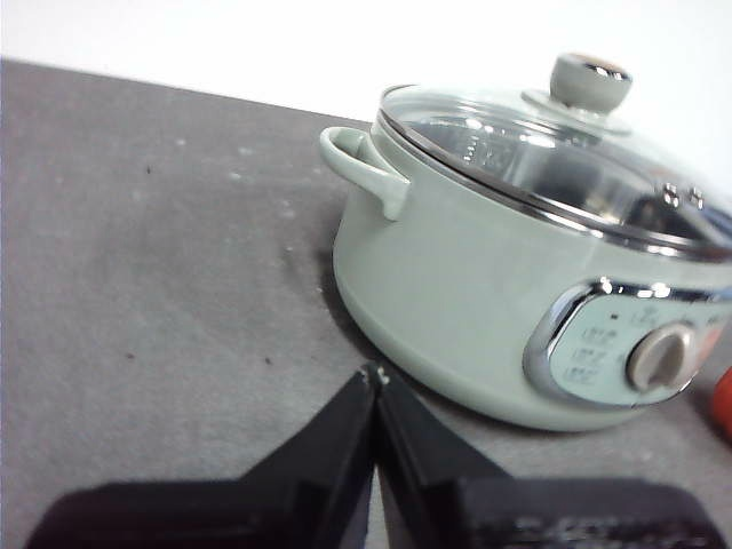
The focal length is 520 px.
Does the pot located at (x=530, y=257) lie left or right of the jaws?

right

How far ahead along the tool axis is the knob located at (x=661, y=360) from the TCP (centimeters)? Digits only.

10.9

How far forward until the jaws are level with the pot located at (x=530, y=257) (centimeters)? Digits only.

11.3

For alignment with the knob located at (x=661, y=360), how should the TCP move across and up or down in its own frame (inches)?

right: 5.5, down: 2.2

